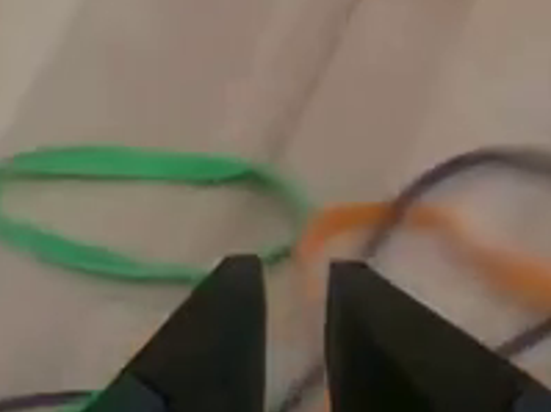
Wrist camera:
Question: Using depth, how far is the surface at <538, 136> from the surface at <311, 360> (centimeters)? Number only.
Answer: 6.1

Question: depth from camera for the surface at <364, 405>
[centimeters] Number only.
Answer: 9.2

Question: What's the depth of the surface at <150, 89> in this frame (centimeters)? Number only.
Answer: 20.6

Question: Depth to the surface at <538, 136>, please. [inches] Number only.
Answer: 7.0

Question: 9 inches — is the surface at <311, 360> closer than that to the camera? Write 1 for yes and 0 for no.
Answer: 1

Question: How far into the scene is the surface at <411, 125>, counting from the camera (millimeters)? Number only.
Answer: 185

